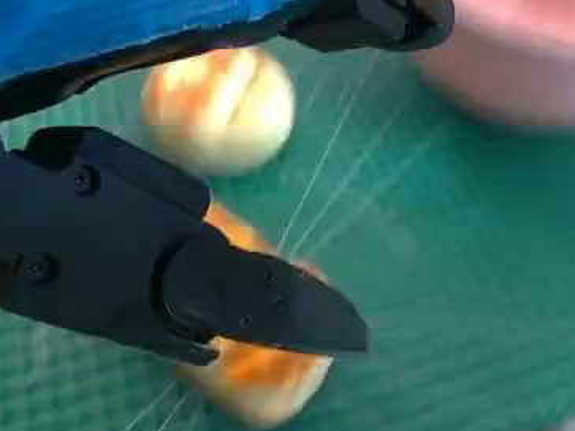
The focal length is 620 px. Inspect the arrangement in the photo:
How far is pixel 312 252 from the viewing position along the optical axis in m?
0.307

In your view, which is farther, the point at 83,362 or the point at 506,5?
the point at 506,5

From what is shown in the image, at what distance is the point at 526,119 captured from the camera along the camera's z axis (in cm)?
32.5

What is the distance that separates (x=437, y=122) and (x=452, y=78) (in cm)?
4.0

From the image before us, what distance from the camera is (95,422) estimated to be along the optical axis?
26.0cm

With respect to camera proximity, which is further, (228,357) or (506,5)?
(506,5)

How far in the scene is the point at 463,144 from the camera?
0.350 meters

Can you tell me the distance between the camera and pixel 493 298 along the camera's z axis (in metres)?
0.295

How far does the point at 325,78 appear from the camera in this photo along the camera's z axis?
377 millimetres

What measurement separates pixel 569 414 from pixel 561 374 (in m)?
0.018

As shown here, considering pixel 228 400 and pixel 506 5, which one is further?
pixel 506 5

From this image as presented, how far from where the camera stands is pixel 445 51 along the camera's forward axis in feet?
0.991

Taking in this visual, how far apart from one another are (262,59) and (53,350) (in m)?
0.172

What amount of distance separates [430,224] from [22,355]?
199mm

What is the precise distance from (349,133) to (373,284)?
96 mm

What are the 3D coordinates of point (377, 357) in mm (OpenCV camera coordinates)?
(40, 63, 277)

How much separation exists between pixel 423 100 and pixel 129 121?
17.2 cm

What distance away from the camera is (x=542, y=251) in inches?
12.23

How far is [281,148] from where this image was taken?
0.333m

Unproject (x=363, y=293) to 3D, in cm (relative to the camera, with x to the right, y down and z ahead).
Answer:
(3.6, 3.7, 29.5)

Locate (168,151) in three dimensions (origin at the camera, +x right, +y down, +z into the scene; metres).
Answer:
(-0.061, -0.033, 0.324)
